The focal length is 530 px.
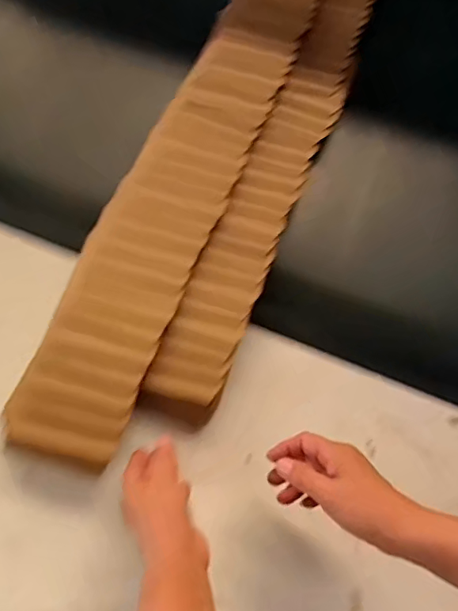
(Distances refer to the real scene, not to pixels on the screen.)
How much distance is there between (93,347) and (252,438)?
207mm

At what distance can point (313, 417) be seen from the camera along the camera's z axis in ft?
2.070

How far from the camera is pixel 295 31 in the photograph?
0.792m

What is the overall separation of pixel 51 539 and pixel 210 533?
164 millimetres

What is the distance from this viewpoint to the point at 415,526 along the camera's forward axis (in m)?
0.437

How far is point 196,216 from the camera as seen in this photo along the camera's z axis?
0.644 meters

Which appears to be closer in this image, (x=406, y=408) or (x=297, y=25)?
(x=406, y=408)

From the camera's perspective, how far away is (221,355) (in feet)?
1.968

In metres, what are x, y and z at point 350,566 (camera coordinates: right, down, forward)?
(0.125, 0.270, 0.572)

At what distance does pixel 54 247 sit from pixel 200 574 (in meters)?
0.419

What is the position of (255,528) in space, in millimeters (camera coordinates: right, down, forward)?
(28, 238, 585)

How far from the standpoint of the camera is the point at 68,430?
548 millimetres

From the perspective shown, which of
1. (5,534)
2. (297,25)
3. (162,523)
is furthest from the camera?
(297,25)

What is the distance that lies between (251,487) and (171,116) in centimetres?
48.1

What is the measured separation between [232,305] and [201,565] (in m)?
0.275

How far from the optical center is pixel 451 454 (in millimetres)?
633

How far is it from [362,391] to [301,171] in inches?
11.52

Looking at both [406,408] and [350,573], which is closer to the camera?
[350,573]

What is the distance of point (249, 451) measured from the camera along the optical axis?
2.006 ft

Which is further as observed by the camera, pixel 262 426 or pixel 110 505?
pixel 262 426

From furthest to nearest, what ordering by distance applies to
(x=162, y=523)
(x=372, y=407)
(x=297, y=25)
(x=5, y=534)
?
(x=297, y=25)
(x=372, y=407)
(x=5, y=534)
(x=162, y=523)

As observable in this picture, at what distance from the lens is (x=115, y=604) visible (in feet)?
1.727

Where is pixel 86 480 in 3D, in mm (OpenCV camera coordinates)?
(-148, 181, 562)
